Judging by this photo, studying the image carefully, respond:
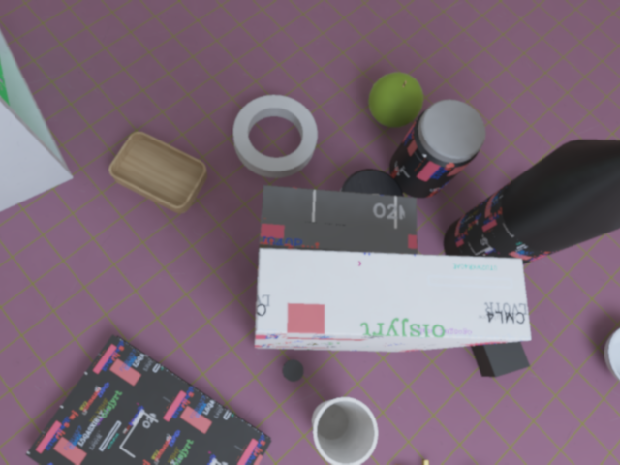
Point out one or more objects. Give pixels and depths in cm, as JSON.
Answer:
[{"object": "tray", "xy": [159, 171], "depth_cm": 62.4}, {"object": "cap", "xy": [293, 370], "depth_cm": 56.7}]

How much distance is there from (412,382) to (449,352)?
6.3 cm

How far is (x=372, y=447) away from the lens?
0.478 meters

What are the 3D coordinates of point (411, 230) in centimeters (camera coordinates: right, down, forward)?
(9.1, -0.2, 43.0)

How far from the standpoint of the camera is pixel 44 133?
1.998ft

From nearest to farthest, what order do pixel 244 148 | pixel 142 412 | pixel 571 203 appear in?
1. pixel 571 203
2. pixel 142 412
3. pixel 244 148

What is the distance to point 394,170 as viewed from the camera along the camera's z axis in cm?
64.0

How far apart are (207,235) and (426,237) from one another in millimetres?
295

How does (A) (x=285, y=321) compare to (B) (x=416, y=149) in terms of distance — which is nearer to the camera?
(A) (x=285, y=321)

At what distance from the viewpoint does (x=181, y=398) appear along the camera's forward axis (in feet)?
1.753

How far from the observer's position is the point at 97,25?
67.7cm

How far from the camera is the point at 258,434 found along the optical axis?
0.534m

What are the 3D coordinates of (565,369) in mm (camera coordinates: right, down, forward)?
(327, 176, 619)

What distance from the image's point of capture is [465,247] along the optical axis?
586 mm

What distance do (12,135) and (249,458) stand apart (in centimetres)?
43.5

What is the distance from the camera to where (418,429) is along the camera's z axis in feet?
1.895

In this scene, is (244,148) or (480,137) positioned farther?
(244,148)

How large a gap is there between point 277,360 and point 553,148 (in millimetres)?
505
